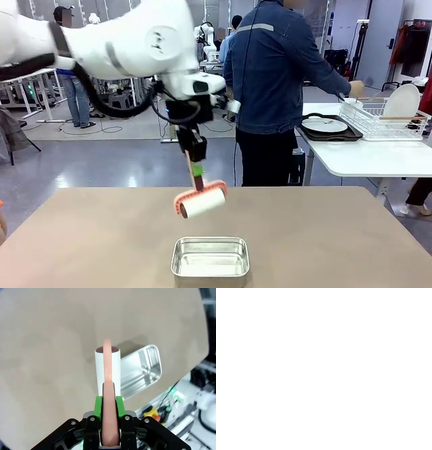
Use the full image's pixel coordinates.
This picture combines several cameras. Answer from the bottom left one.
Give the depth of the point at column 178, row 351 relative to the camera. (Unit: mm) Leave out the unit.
472
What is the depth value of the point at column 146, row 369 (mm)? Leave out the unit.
433
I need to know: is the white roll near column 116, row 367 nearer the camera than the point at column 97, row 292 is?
Yes.
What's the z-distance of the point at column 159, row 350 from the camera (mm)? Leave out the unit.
435
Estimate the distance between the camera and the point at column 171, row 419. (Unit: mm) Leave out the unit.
853
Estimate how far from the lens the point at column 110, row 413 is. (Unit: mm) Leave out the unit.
127
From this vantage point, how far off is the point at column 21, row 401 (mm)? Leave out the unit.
312
